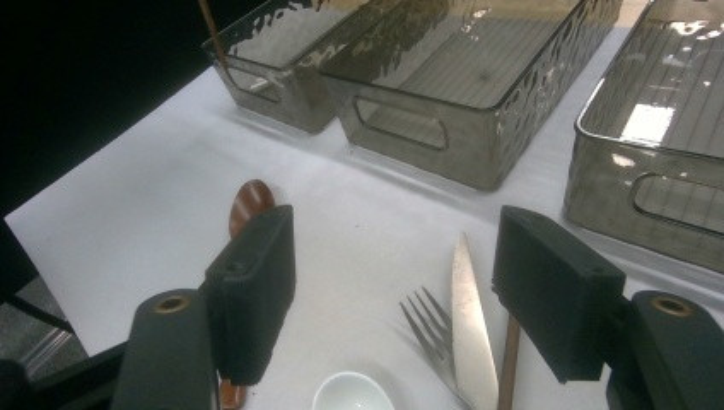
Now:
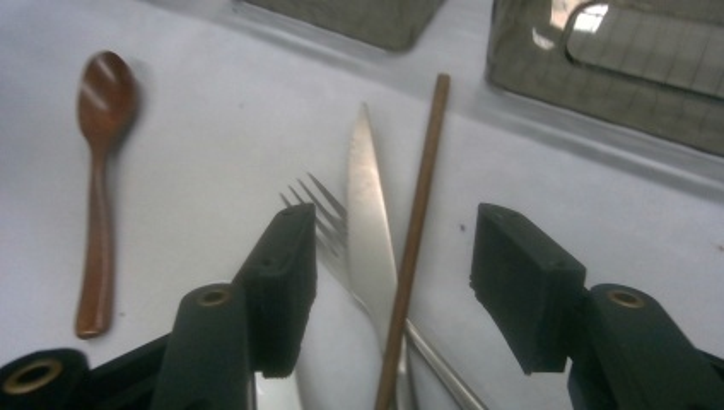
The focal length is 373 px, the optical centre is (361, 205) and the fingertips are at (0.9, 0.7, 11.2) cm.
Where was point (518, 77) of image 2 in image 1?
[591, 218]
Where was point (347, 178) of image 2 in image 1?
[450, 293]
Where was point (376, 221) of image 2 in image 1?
[477, 330]
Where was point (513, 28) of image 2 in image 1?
[584, 180]
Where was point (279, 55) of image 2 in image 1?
[387, 188]
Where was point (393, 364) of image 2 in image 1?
out of view
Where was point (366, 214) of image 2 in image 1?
[468, 324]
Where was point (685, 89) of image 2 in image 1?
out of view
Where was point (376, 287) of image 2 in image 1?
[479, 389]
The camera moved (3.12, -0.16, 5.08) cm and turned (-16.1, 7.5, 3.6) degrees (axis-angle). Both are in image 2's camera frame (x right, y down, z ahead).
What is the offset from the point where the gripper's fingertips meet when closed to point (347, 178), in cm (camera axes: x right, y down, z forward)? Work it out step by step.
Same point in image 1: (450, 293)
Lens distortion: small
Without the rotation = (450, 293) rotated by (16.1, -7.5, -3.6) degrees = (400, 182)
Disparity in x = 400 - 347 = 53 px
Pixels from centre = 400 - 361 = 39 px
Depth = (focal length · move right - pixels from centre · move ahead) / disparity = (373 · 3.12 - 39 · 5.08) / 53 = (1163.76 - 198.12) / 53 = 965.64 / 53 = 18.2 cm
Right of the camera = (x - centre x) · depth / focal length = (347 - 361) · 18.2 / 373 = -0.7 cm
Down from the camera = (y - centre y) · depth / focal length = (178 - 205) · 18.2 / 373 = -1.3 cm
Offset = (right, down, depth) - fingertips = (-0.7, -1.3, 18.2) - (0.9, 0.7, 11.2) = (-1.6, -2.0, 7.0) cm
Is that point where the fingertips would close? no
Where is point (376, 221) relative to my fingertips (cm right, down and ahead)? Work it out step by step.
Same point in image 1: (477, 330)
Lens distortion: small
Without the rotation = (477, 330) rotated by (16.1, -7.5, -3.6) degrees = (425, 213)
Disparity in x = 425 - 376 = 49 px
Pixels from centre = 425 - 361 = 64 px
Depth = (focal length · move right - pixels from centre · move ahead) / disparity = (373 · 3.12 - 64 · 5.08) / 49 = (1163.76 - 325.12) / 49 = 838.64 / 49 = 17.1 cm
Right of the camera = (x - centre x) · depth / focal length = (376 - 361) · 17.1 / 373 = 0.7 cm
Down from the camera = (y - centre y) · depth / focal length = (221 - 205) · 17.1 / 373 = 0.7 cm
Offset = (right, down, depth) - fingertips = (0.7, 0.7, 17.1) - (0.9, 0.7, 11.2) = (-0.2, 0.0, 5.9) cm
Is that point where the fingertips would close? no
